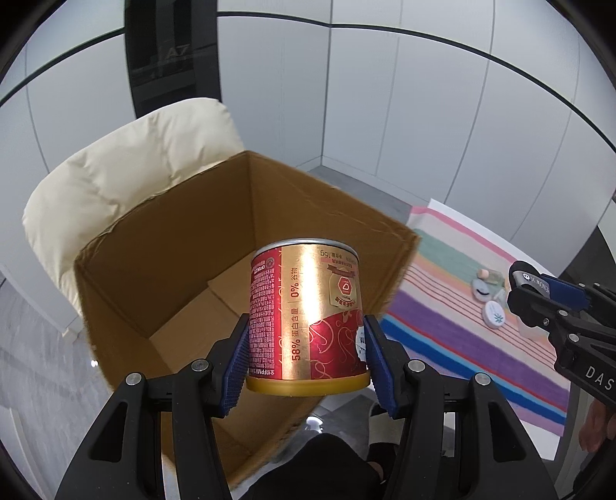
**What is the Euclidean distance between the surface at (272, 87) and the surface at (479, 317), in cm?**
~121.6 cm

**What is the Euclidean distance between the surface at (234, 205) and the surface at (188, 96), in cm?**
~247.5 cm

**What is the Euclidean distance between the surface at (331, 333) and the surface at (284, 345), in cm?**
~1.8 cm

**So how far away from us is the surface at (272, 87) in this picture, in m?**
~0.923 m

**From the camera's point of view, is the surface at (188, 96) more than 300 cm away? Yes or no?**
No

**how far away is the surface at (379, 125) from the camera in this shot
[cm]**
~115.5 cm

